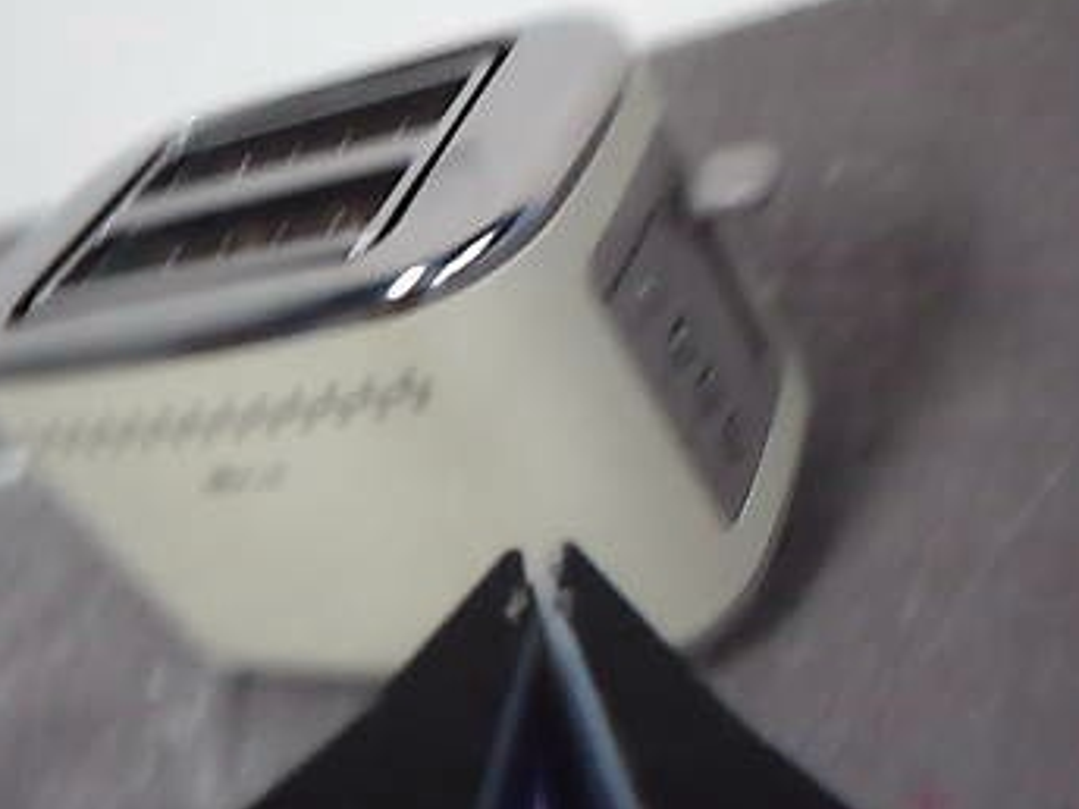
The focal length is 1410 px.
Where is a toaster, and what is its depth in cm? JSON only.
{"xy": [396, 324], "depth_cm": 37.1}
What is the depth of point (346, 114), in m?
0.472
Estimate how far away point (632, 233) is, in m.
0.406
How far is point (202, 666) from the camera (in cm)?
58.0
